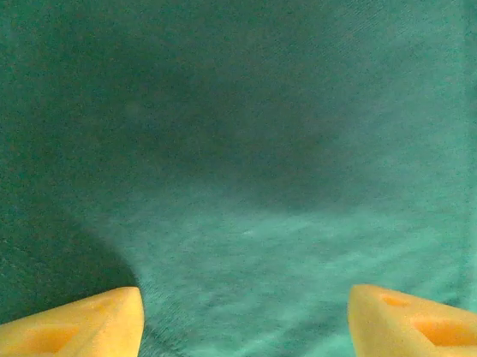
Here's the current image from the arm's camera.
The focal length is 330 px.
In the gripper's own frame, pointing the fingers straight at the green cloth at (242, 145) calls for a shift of 1mm to the left and 35mm up.
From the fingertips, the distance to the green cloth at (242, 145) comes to 46mm.
